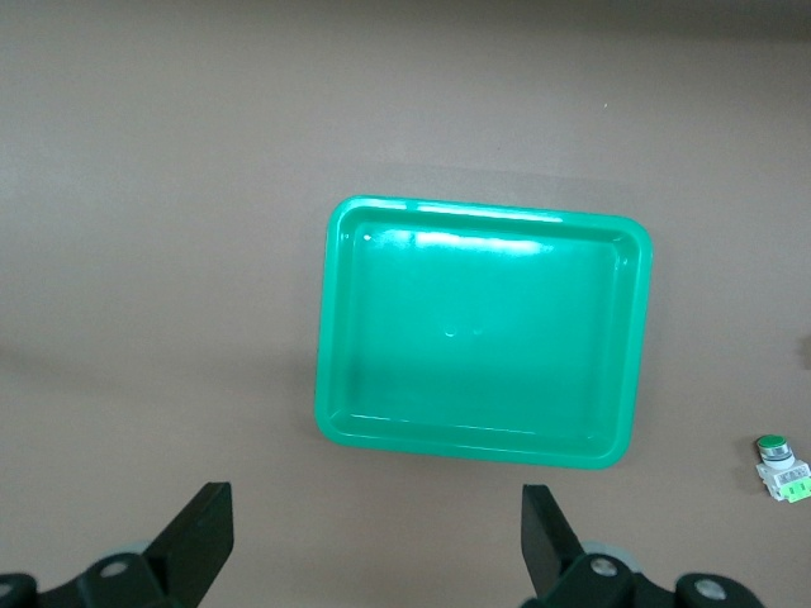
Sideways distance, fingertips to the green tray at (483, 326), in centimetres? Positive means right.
9.0
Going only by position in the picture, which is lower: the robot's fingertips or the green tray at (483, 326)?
the robot's fingertips
